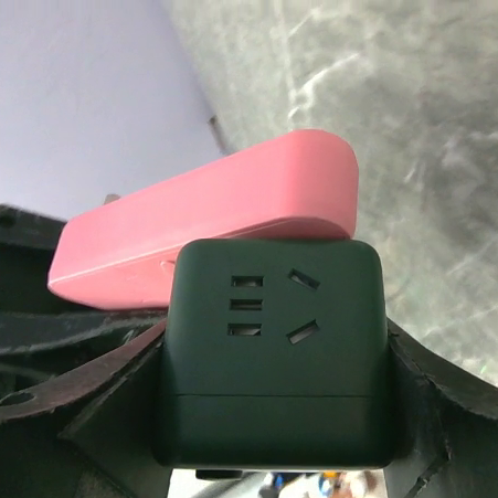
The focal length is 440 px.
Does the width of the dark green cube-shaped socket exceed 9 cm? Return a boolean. False
